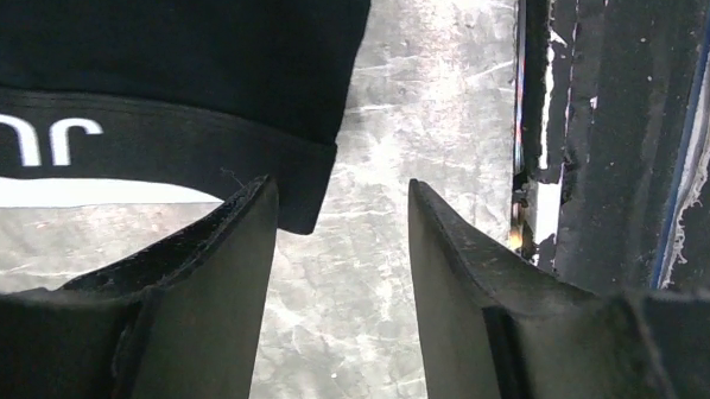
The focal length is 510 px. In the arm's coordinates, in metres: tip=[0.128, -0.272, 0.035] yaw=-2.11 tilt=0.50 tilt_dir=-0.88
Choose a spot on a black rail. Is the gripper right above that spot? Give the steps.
Black rail: at (621, 56)
Going straight down, the gripper lands at: (335, 164)
Offset right in the image ≈ 0.103 m
Offset up in the image ≈ 0.029 m
Image right, in the arm's axes = (cos(yaw), sin(yaw)) = (cos(-2.11), sin(-2.11)) = (-0.513, -0.858)
Image up, in the arm's axes = (-sin(yaw), cos(yaw)) = (0.858, -0.513)
Move = offset right × image right + offset up × image up = 0.103 × (-0.513, -0.858) + 0.029 × (0.858, -0.513) = (-0.028, -0.103) m
Target = tip + move = (0.128, -0.272) + (-0.028, -0.103) = (0.100, -0.375) m
Distance to move = √((-0.028)² + (-0.103)²) = 0.107 m
Lined up (within 0.02 m)? 0.107 ≥ 0.02, so no
